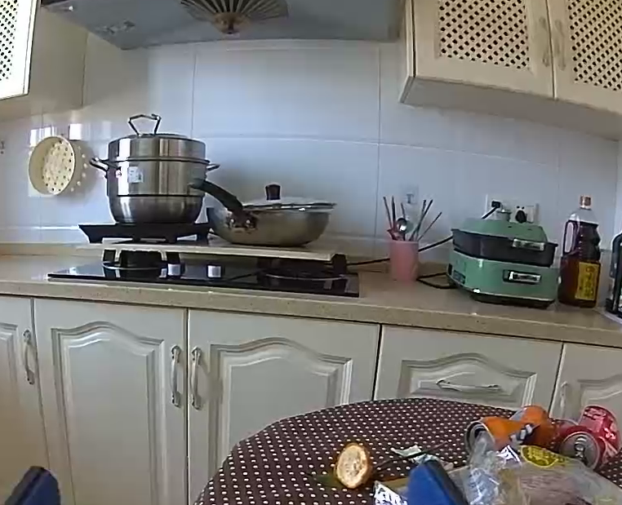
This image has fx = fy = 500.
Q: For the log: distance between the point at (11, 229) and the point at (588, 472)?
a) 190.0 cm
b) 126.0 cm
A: a) 190.0 cm
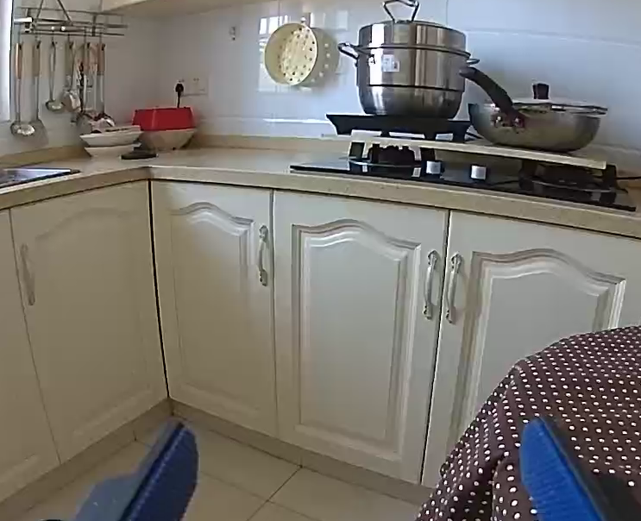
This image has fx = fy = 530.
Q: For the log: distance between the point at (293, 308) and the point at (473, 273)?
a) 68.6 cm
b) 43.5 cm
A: b) 43.5 cm
